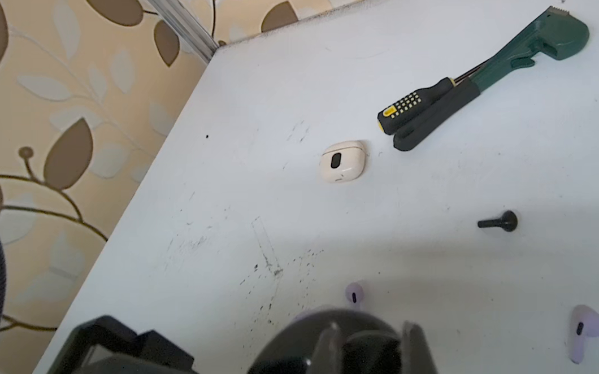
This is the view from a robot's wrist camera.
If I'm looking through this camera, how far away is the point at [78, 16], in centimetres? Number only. 68.5
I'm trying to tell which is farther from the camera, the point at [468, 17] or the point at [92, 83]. point at [92, 83]
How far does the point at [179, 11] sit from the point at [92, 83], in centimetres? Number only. 22.0
